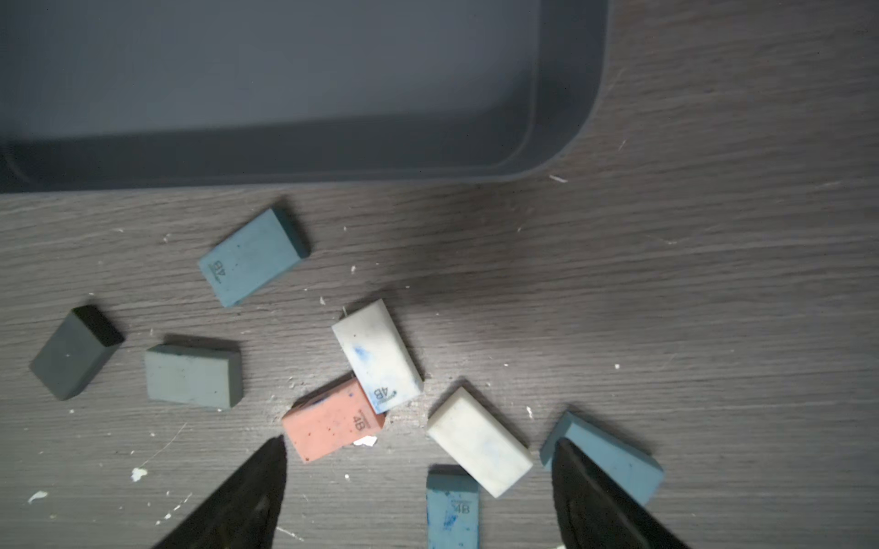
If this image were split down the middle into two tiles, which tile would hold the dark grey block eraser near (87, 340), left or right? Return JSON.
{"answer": "left"}
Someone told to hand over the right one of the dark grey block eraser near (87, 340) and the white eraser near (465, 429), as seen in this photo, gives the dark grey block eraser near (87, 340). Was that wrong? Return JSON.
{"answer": "yes"}
